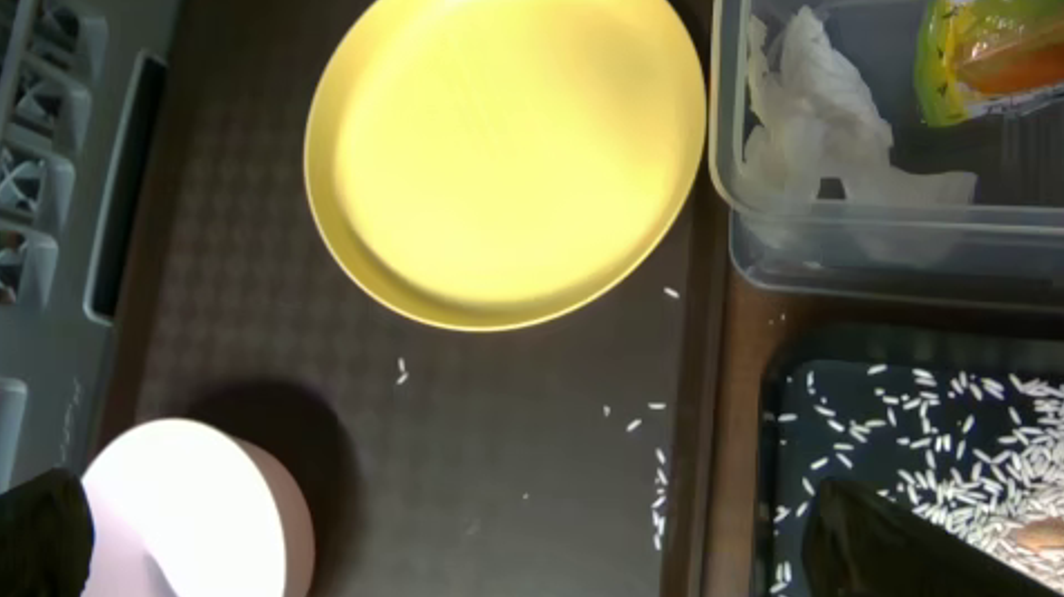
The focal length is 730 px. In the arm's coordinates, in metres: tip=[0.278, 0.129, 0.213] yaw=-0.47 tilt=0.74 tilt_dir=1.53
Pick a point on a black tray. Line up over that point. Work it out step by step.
Black tray: at (830, 354)
Going straight down, the gripper lands at: (632, 475)
Offset right in the image ≈ 0.077 m
Offset up in the image ≈ 0.046 m
Image right, in the arm's axes = (cos(yaw), sin(yaw)) = (cos(-0.47), sin(-0.47)) = (0.892, -0.453)
Image up, in the arm's axes = (-sin(yaw), cos(yaw)) = (0.453, 0.892)
Move = offset right · image right + offset up · image up = 0.077 · (0.892, -0.453) + 0.046 · (0.453, 0.892) = (0.090, 0.006) m
Goal = tip + move = (0.278, 0.129) + (0.090, 0.006) = (0.368, 0.135) m
Distance to move = √(0.090² + 0.006²) = 0.090 m
Lined up before moving (within 0.02 m)? 0.090 ≥ 0.02, so no
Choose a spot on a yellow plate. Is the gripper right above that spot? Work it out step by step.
Yellow plate: at (506, 126)
Going straight down, the gripper lands at: (632, 475)
Offset right in the image ≈ -0.049 m
Offset up in the image ≈ 0.158 m
Image right, in the arm's axes = (cos(yaw), sin(yaw)) = (cos(-0.47), sin(-0.47)) = (0.892, -0.453)
Image up, in the arm's axes = (-sin(yaw), cos(yaw)) = (0.453, 0.892)
Move = offset right · image right + offset up · image up = -0.049 · (0.892, -0.453) + 0.158 · (0.453, 0.892) = (0.028, 0.163) m
Goal = tip + move = (0.278, 0.129) + (0.028, 0.163) = (0.306, 0.292) m
Distance to move = √(0.028² + 0.163²) = 0.165 m
Lined up (within 0.02 m)? 0.165 ≥ 0.02, so no
